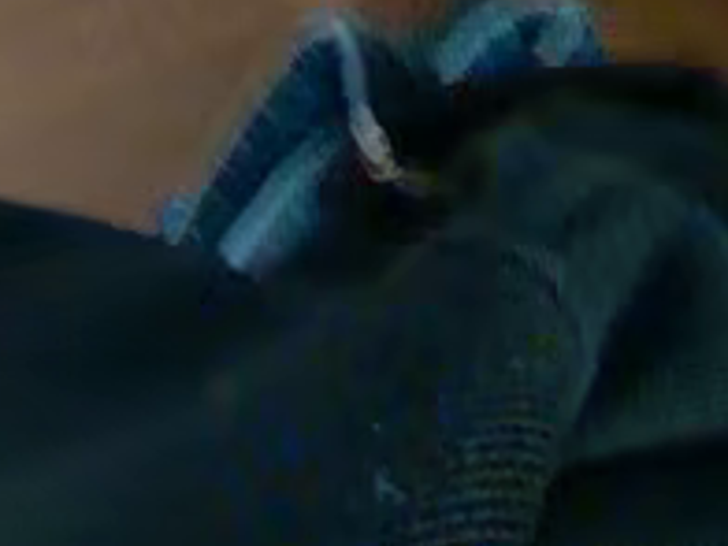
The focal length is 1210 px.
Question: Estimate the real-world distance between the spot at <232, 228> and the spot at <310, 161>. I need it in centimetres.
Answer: 3.6

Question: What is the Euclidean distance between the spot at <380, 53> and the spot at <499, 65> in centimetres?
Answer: 4.0

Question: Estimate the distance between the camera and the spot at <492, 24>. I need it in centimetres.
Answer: 41.7

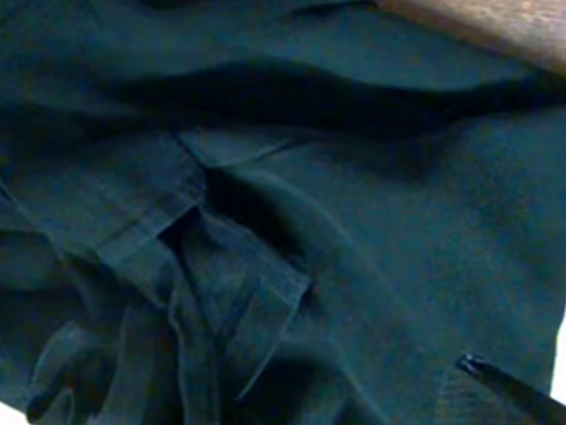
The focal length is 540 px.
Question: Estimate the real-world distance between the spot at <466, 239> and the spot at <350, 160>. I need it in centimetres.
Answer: 4.2

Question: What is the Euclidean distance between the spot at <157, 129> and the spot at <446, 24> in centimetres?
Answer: 9.7

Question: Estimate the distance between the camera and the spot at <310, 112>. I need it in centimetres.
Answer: 18.2

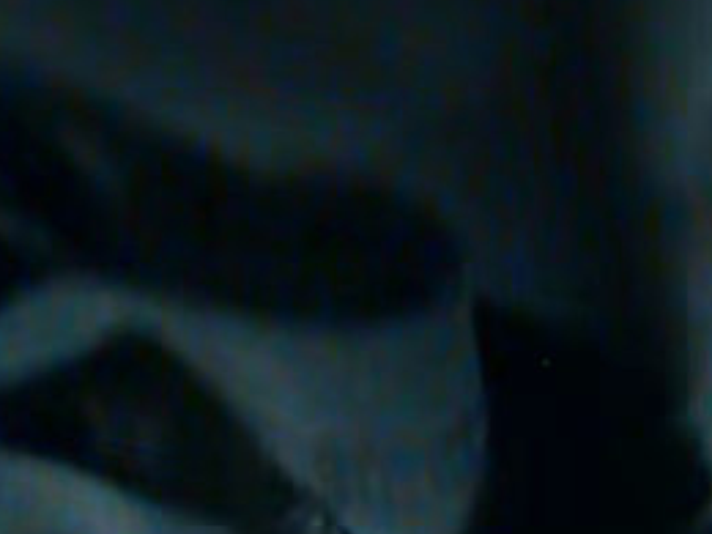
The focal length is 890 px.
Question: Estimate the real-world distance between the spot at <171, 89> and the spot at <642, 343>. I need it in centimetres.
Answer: 6.9

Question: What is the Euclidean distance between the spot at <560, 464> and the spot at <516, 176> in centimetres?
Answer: 4.0

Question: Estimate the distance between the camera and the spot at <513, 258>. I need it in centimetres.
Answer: 11.3

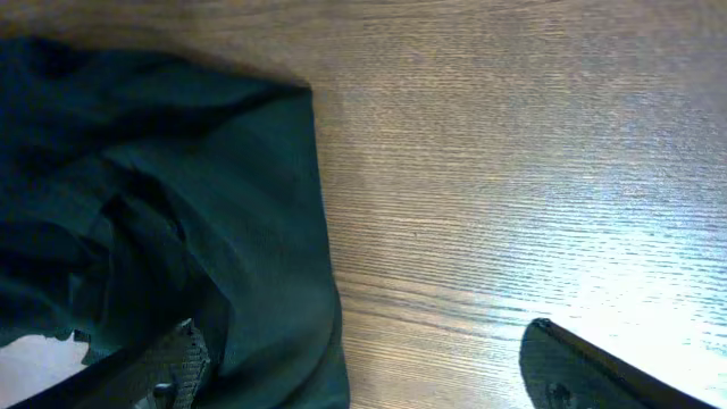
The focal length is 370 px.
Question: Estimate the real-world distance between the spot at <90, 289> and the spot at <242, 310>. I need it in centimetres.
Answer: 10.3

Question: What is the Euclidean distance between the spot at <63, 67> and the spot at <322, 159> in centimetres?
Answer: 16.9

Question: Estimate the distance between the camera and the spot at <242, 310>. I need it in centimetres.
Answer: 21.4

